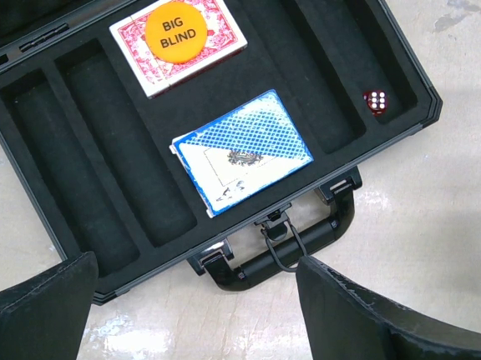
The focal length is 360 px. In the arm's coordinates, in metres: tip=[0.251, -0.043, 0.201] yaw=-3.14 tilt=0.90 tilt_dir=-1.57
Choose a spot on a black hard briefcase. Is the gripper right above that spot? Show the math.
Black hard briefcase: pixel (85, 132)
Where the gripper would land: (202, 243)
Offset right in the image ~ -0.094 m
Offset up in the image ~ 0.087 m
Image right, in the arm's axes = (cos(yaw), sin(yaw)) = (cos(-3.14), sin(-3.14)) = (-1.000, -0.002)
Image up, in the arm's axes = (-sin(yaw), cos(yaw)) = (0.002, -1.000)
Move = offset right * image right + offset up * image up = -0.094 * (-1.000, -0.002) + 0.087 * (0.002, -1.000) = (0.094, -0.087) m
Target = tip + move = (0.251, -0.043) + (0.094, -0.087) = (0.345, -0.130) m
Distance to move = sqrt(0.094**2 + (-0.087)**2) = 0.128 m
Lined up (within 0.02 m)? 0.128 >= 0.02, so no
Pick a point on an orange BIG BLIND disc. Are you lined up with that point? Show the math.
Orange BIG BLIND disc: pixel (176, 25)
Where the gripper would land: (202, 243)
Offset right in the image ~ -0.022 m
Offset up in the image ~ 0.172 m
Image right, in the arm's axes = (cos(yaw), sin(yaw)) = (cos(-3.14), sin(-3.14)) = (-1.000, -0.002)
Image up, in the arm's axes = (-sin(yaw), cos(yaw)) = (0.002, -1.000)
Move = offset right * image right + offset up * image up = -0.022 * (-1.000, -0.002) + 0.172 * (0.002, -1.000) = (0.022, -0.172) m
Target = tip + move = (0.251, -0.043) + (0.022, -0.172) = (0.273, -0.215) m
Distance to move = sqrt(0.022**2 + (-0.172)**2) = 0.173 m
Lined up (within 0.02 m)? 0.173 >= 0.02, so no
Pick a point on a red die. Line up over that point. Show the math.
Red die: pixel (375, 97)
Where the gripper would land: (202, 243)
Offset right in the image ~ 0.143 m
Offset up in the image ~ 0.123 m
Image right, in the arm's axes = (cos(yaw), sin(yaw)) = (cos(-3.14), sin(-3.14)) = (-1.000, -0.002)
Image up, in the arm's axes = (-sin(yaw), cos(yaw)) = (0.002, -1.000)
Move = offset right * image right + offset up * image up = 0.143 * (-1.000, -0.002) + 0.123 * (0.002, -1.000) = (-0.143, -0.123) m
Target = tip + move = (0.251, -0.043) + (-0.143, -0.123) = (0.108, -0.166) m
Distance to move = sqrt((-0.143)**2 + (-0.123)**2) = 0.189 m
Lined up to begin with (within 0.02 m)? 0.189 >= 0.02, so no
